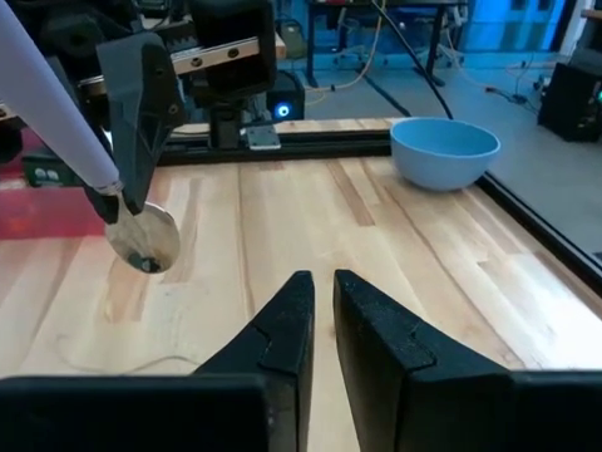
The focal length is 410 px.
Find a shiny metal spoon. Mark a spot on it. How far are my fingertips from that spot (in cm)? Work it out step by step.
Where the fingertips would meet: at (331, 295), depth ≈ 10.9 cm
Shiny metal spoon: at (142, 236), depth ≈ 18.3 cm
Forward = object depth − fingertip depth = 18.3 − 10.9 = 7.4 cm
Right of the fingertips ≈ -7.7 cm
Down from the fingertips ≈ -1.3 cm
Straight-line distance = √(forward² + right² + down²) = √(7.4² + (-7.7)² + (-1.3)²) = 10.8 cm
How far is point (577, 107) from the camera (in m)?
2.911
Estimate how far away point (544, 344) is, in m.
0.355
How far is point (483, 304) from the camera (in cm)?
39.5
